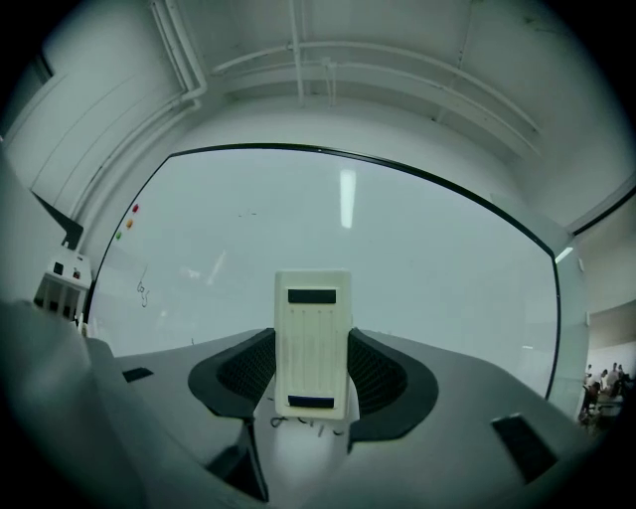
(1) Need depth of point [320, 312] from the camera. Reply in plain English.
Solution: About 10.1 centimeters.
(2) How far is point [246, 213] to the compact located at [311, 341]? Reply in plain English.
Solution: I'd need a view that shows the compact, and this one doesn't.
